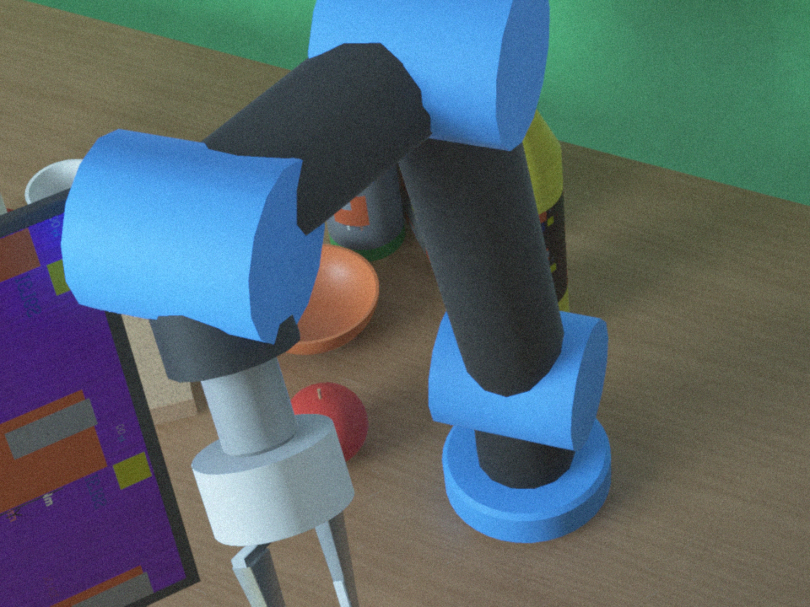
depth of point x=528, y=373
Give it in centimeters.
128 cm
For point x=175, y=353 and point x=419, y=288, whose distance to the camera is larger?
point x=419, y=288
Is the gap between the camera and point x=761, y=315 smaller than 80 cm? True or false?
false
